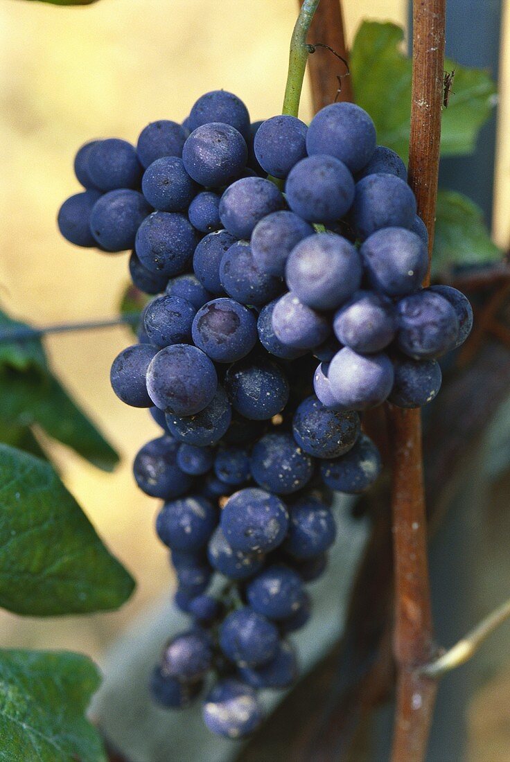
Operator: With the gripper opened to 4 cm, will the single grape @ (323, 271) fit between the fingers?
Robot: Yes
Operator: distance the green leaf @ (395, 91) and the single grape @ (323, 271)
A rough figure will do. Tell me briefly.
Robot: Roughly 16 cm in a straight line.
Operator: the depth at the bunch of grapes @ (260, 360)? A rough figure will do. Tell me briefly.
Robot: I'd say 25 cm.
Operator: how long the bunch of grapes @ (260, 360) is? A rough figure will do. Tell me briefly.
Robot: 14 cm or so.
